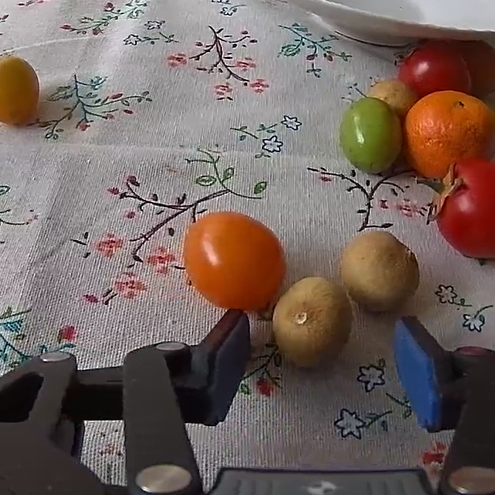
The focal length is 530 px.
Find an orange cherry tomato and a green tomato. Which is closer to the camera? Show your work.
Orange cherry tomato: at (232, 257), depth ~ 15.6 cm
Green tomato: at (370, 126), depth ~ 21.6 cm
Comparison: 15.6 < 21.6
Closer: orange cherry tomato
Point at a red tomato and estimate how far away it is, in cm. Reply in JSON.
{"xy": [485, 219], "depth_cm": 18.7}
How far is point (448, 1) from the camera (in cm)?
32.9
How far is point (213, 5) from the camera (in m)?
0.291
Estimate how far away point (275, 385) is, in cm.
15.5
